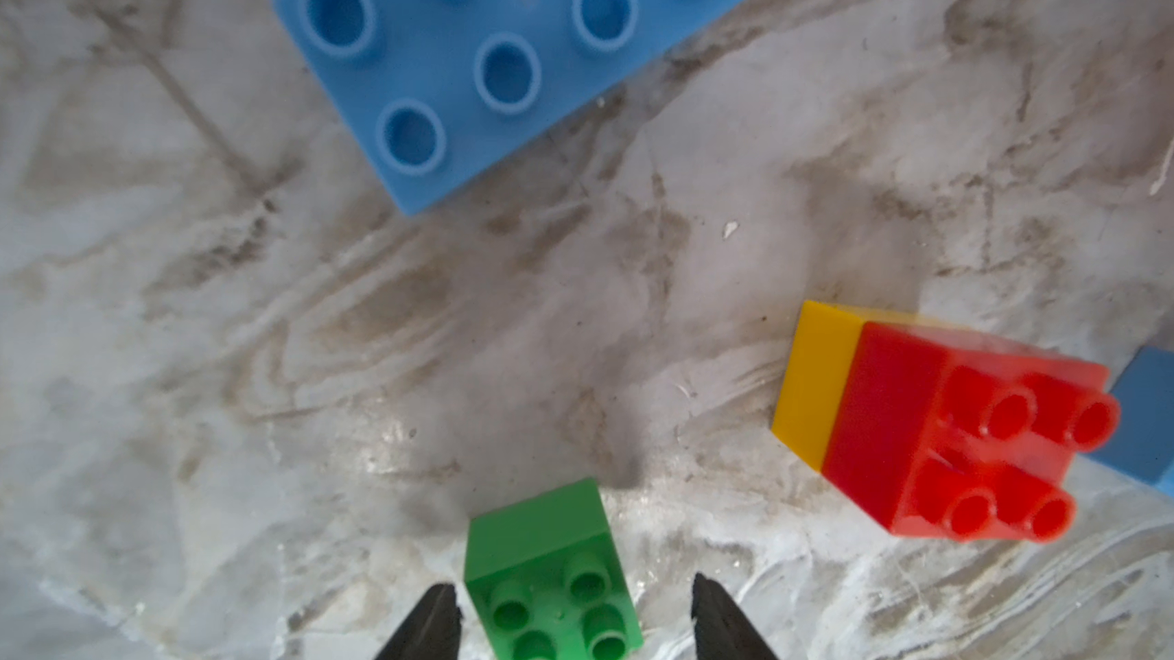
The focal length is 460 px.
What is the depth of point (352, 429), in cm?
10.0
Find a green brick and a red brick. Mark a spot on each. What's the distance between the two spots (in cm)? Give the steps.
Green brick: at (552, 578), depth ≈ 9.5 cm
Red brick: at (952, 429), depth ≈ 7.8 cm
Gap across the image ≈ 7.6 cm
Depth gap = 9.5 - 7.8 = 1.7 cm
Distance = √(gap across the image² + depth gap²) = √(7.6² + 1.7²) = 7.8 cm
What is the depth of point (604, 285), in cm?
9.9
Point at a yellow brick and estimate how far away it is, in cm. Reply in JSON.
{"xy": [816, 379], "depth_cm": 10.0}
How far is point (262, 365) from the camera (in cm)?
9.4
